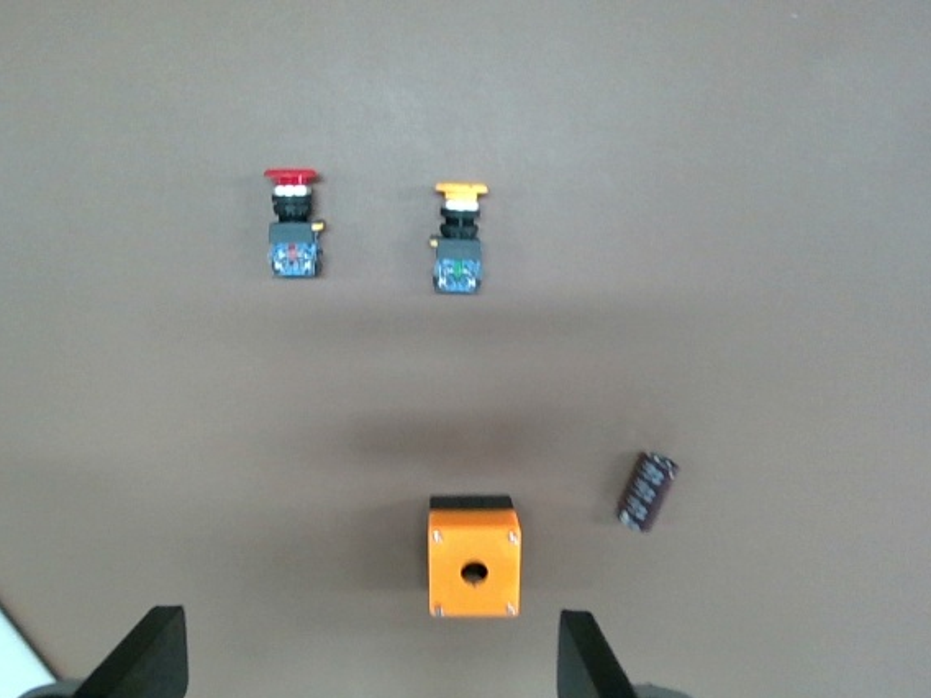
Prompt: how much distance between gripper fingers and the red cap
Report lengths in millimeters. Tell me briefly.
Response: Distance is 377 millimeters.

